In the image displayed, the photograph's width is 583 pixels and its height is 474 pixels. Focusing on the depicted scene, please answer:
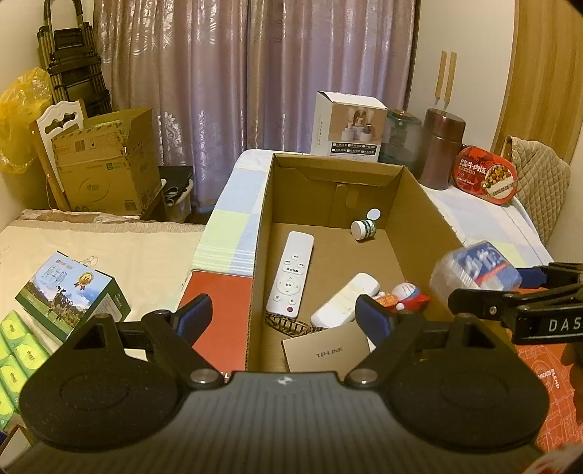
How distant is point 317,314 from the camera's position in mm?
312

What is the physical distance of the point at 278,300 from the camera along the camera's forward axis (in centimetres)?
32.6

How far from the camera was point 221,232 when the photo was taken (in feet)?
1.454

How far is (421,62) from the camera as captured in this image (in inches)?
41.15

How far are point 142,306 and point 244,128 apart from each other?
1.166m

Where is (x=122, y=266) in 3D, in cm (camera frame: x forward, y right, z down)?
(71.9, -49.3, 10.5)

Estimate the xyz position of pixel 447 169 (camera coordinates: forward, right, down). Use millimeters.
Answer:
(599, 419, -160)

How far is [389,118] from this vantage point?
0.552m

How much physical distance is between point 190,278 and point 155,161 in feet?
3.129

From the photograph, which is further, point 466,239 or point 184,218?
point 184,218

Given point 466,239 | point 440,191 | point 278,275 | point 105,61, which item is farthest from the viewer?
point 105,61

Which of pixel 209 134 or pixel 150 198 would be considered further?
pixel 209 134

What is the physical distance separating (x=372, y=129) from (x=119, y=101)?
5.290 feet

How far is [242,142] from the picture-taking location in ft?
4.986

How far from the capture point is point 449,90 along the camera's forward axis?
841 mm

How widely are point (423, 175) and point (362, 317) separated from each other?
0.614 metres

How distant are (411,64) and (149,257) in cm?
152.0

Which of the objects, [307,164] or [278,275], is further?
[307,164]

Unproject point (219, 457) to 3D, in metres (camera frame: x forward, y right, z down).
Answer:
(0.035, -0.012, 0.040)

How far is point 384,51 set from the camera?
3.840 feet

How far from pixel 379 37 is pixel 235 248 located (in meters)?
1.377

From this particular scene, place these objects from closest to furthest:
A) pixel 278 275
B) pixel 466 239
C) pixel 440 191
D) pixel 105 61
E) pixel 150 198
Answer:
pixel 278 275 < pixel 466 239 < pixel 440 191 < pixel 150 198 < pixel 105 61

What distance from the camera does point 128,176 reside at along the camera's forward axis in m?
0.890
